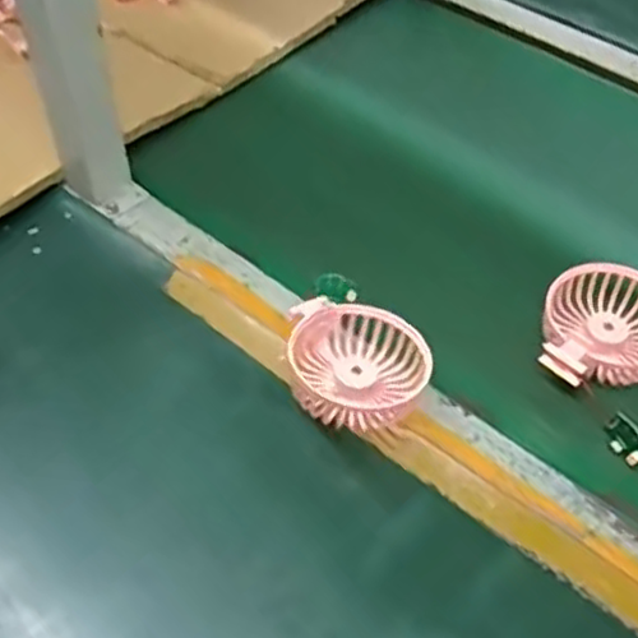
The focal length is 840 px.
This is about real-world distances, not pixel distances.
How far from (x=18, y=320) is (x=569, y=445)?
0.535 metres

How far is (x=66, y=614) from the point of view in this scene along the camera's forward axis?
456mm

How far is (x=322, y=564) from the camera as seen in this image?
1.546 ft

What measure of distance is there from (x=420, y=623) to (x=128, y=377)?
9.97 inches

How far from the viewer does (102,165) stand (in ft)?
2.200

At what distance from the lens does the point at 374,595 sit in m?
0.458

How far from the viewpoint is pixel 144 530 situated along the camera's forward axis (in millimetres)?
490

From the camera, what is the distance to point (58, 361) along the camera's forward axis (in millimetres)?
575

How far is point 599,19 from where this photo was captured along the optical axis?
847 mm

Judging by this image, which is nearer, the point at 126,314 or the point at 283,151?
the point at 126,314

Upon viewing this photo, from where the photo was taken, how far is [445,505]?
49.4 cm

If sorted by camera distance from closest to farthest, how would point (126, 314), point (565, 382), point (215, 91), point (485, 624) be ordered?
point (485, 624) → point (565, 382) → point (126, 314) → point (215, 91)

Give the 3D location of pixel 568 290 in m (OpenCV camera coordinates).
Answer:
(0.176, -0.020, 0.589)

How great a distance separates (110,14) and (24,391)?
1.490 ft

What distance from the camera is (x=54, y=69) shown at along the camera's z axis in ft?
1.955

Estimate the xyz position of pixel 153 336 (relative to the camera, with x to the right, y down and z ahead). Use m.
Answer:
(-0.116, 0.012, 0.585)

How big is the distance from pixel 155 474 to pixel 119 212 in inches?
9.28

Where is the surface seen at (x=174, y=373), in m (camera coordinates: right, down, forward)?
(-0.098, 0.037, 0.564)

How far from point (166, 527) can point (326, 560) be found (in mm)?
97

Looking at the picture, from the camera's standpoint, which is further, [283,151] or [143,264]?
[283,151]

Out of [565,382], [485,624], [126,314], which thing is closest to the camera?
[485,624]

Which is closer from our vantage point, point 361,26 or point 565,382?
point 565,382

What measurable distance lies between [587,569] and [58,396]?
35.0 cm
